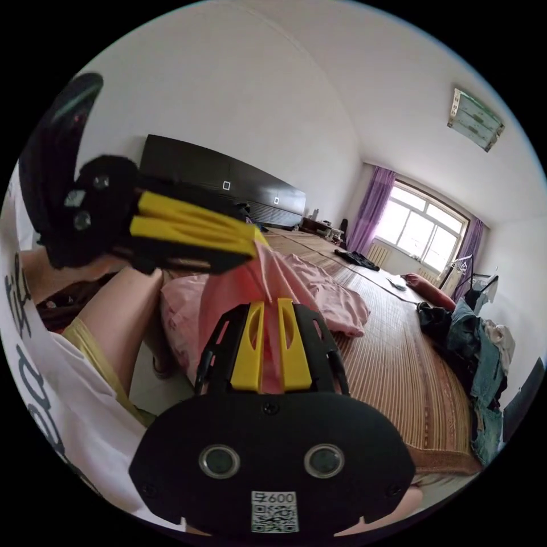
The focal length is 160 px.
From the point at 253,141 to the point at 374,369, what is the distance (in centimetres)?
279.7

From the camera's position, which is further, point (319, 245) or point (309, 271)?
point (319, 245)

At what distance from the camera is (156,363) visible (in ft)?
3.04

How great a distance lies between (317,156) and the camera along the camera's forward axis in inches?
115.31

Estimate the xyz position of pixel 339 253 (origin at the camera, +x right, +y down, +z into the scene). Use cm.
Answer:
(91.7, -37.1, 209.3)

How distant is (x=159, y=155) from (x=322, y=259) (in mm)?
2037

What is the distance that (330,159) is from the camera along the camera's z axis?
10.795 feet

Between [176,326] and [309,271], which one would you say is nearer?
[176,326]

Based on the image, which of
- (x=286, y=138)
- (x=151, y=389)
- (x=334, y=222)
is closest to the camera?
(x=151, y=389)

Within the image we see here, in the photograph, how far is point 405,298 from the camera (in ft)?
4.39

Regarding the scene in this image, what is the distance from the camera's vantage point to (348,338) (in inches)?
25.04

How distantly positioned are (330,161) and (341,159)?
25.22 inches

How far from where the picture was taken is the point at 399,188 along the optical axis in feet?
14.53

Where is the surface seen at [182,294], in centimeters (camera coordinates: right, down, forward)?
(-33.7, 5.4, 54.0)

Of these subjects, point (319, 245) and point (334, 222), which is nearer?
point (319, 245)

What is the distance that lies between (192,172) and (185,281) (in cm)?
156.4

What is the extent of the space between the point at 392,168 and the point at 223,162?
20.297 ft

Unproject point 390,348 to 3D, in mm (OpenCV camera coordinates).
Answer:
(563, 331, 615)

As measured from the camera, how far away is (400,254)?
15.878 feet

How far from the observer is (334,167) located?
3607 millimetres

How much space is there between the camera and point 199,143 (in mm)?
1361

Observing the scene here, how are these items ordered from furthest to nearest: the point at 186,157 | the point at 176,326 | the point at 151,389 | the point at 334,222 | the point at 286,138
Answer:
the point at 334,222
the point at 286,138
the point at 186,157
the point at 151,389
the point at 176,326

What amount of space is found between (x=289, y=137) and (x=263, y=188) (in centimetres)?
117.2
